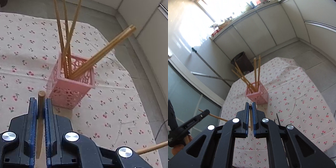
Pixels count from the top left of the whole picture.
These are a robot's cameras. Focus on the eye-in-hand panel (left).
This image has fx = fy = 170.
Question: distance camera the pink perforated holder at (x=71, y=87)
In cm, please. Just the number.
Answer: 33.3

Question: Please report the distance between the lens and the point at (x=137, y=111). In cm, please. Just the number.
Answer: 50.0

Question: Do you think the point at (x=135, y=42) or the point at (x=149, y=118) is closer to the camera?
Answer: point at (x=149, y=118)

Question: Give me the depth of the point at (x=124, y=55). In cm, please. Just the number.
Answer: 116.3

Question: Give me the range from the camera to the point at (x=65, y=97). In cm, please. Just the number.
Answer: 36.0

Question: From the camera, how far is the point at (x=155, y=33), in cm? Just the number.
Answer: 102.6

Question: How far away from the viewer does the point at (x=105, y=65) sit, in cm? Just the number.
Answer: 54.0

